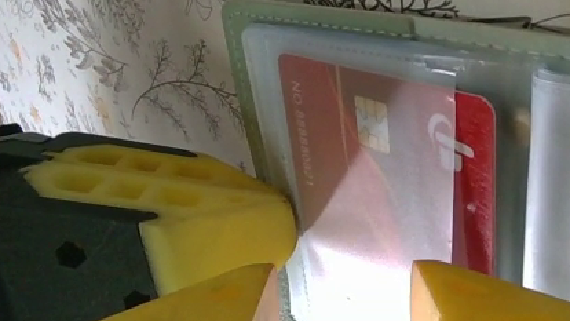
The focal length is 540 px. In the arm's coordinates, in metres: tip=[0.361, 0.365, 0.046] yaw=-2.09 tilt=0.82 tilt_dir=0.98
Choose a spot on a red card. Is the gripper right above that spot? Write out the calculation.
Red card: at (355, 117)
Spot straight below the gripper: (420, 234)
Error right in the picture ≈ -0.017 m
Error up in the picture ≈ 0.019 m
Picture right, in the arm's axes = (cos(yaw), sin(yaw)) = (cos(-2.09), sin(-2.09)) = (-0.496, -0.868)
Picture up, in the arm's axes = (-sin(yaw), cos(yaw)) = (0.868, -0.496)
Move = error right * picture right + error up * picture up = -0.017 * (-0.496, -0.868) + 0.019 * (0.868, -0.496) = (0.025, 0.005) m
Goal = tip + move = (0.361, 0.365) + (0.025, 0.005) = (0.386, 0.370) m
Distance to move = sqrt(0.025^2 + 0.005^2) = 0.025 m
Lined up (within 0.02 m)? 0.025 >= 0.02, so no
